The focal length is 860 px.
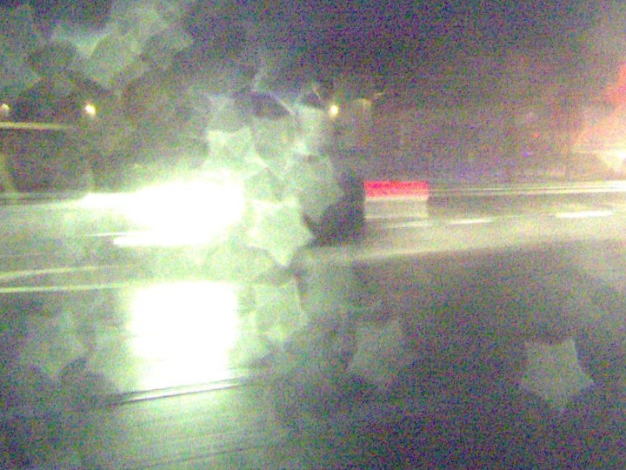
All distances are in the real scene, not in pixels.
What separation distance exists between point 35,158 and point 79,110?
402 cm

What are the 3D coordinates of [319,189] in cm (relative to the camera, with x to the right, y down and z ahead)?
(6, -61, 1174)

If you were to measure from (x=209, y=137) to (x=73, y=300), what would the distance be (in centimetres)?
5580

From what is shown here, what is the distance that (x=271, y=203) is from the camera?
1121cm

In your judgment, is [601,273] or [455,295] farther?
[601,273]

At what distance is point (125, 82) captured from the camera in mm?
60292

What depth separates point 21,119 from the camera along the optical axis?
6140 cm

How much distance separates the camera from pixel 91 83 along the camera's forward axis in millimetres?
49625

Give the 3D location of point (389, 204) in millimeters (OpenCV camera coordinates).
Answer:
(1103, -439, 12894)

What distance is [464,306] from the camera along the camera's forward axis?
8294 mm

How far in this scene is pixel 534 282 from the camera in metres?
9.92

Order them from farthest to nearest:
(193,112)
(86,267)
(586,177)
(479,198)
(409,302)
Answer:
(193,112)
(586,177)
(479,198)
(86,267)
(409,302)

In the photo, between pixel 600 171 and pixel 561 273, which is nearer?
pixel 561 273

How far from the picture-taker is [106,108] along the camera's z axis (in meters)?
51.7

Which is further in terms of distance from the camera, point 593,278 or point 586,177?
point 586,177

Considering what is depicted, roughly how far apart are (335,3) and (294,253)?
59.6 feet

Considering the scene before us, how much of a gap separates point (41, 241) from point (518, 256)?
7048 mm

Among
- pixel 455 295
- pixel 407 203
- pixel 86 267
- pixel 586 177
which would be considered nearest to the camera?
pixel 455 295

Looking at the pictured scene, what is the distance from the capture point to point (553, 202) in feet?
73.7

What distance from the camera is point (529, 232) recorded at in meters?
15.0

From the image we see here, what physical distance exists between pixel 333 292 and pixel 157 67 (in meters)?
53.0

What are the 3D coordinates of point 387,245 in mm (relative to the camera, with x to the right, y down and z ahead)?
(1046, 125, 12713)

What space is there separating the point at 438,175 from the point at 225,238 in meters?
9.58
